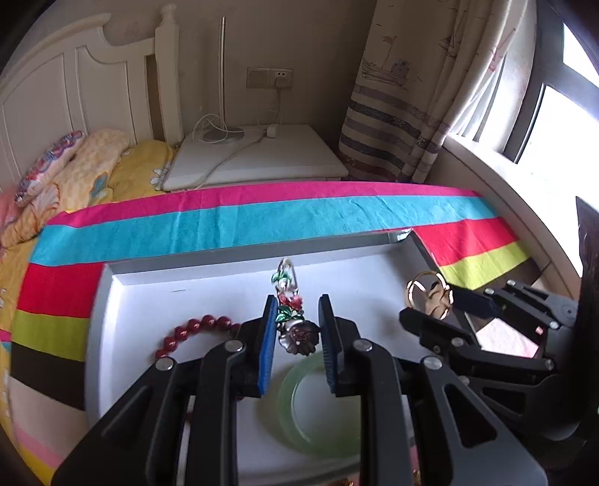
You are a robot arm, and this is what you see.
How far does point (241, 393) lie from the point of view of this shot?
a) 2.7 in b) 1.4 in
a)
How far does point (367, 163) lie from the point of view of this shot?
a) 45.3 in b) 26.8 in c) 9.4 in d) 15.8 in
b)
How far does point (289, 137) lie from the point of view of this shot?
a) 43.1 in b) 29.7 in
b)
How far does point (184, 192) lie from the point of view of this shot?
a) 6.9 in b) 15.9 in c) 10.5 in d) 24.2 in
c)
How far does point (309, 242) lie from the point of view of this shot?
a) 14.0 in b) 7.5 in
b)
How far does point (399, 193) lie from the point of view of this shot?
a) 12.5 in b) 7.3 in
a)
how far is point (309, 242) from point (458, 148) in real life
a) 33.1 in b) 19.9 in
b)
